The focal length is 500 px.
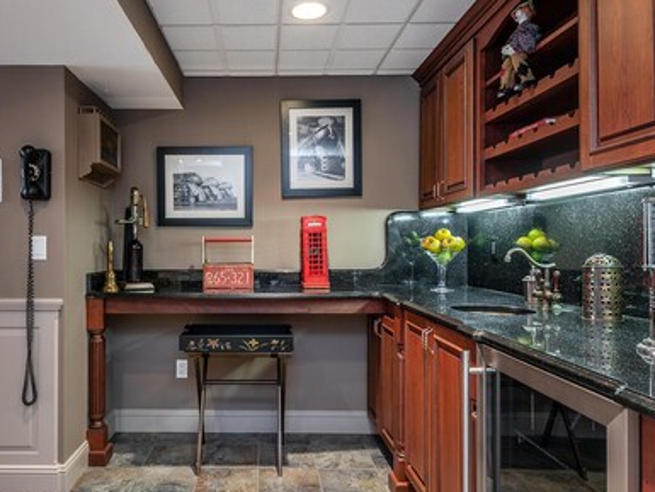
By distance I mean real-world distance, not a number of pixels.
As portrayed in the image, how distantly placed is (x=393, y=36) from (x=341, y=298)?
56.2 inches

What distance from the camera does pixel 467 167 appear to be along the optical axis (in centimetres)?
264

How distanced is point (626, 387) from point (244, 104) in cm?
277

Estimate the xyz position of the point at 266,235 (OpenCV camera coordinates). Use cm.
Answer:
(-42, -6, 327)

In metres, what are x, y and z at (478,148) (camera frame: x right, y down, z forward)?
(0.70, -0.46, 2.55)

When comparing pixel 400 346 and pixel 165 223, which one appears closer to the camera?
pixel 400 346

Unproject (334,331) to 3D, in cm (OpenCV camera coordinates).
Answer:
(3, 56, 327)

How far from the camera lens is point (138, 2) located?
2.10 m

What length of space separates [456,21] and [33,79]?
2.12 metres

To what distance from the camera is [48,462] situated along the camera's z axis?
7.39 ft

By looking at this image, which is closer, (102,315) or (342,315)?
(102,315)

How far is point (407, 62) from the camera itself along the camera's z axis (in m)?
3.15

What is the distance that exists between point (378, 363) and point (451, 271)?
84 cm

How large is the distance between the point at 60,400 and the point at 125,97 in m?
1.78

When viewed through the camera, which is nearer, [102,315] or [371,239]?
[102,315]

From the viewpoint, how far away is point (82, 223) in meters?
2.56

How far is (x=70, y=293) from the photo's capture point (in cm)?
240

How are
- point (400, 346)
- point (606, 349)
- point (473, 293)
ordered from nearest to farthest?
point (606, 349), point (400, 346), point (473, 293)

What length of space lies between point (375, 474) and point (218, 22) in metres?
2.47

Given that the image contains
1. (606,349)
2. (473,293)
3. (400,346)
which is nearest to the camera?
(606,349)

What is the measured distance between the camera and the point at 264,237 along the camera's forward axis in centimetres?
326

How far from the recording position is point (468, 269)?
11.1 feet

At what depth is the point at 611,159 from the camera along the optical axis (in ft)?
5.39
